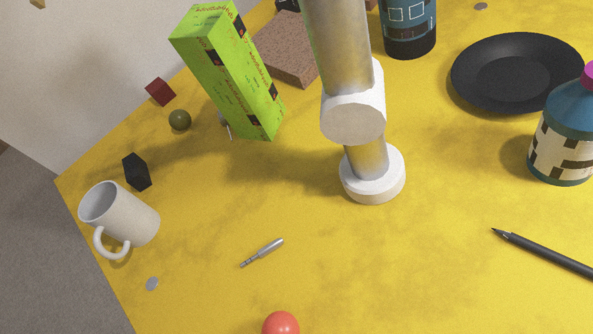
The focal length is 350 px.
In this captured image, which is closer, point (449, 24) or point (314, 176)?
point (314, 176)

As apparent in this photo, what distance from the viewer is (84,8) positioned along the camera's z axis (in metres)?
0.725

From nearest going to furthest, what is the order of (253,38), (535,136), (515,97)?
(535,136) < (515,97) < (253,38)

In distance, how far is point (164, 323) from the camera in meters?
0.473

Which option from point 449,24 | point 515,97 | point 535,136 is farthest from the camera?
point 449,24

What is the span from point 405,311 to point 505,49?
1.381 feet

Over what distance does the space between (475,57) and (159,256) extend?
1.898ft

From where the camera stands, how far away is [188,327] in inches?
18.05

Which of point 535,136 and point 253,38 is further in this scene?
point 253,38

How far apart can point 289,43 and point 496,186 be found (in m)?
0.448

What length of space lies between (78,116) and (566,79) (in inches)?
36.92

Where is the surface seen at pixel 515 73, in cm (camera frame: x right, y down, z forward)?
(32.1, -13.6, 50.9)

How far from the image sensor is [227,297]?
46.4cm

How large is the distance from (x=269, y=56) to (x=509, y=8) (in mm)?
427

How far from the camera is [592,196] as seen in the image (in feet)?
1.285

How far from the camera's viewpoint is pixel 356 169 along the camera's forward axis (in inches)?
17.38

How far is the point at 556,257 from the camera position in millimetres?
361

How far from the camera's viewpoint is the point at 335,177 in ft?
1.689

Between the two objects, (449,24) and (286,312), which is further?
(449,24)

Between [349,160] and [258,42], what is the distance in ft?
1.326

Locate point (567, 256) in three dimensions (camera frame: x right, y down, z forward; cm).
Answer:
(28.7, 9.4, 36.8)

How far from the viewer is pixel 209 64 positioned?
18.61 inches

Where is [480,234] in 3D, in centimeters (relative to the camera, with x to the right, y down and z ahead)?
(21.5, 7.9, 40.7)
